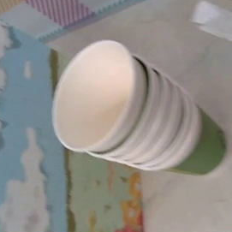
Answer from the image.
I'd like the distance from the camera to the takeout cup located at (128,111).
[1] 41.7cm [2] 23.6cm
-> [2]
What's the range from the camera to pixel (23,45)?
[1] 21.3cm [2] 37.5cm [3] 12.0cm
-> [2]
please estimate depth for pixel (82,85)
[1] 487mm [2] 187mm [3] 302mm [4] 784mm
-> [3]
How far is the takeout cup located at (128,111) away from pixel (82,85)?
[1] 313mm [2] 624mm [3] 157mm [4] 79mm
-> [4]
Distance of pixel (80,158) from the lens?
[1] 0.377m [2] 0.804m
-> [1]
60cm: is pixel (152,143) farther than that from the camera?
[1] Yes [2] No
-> [2]
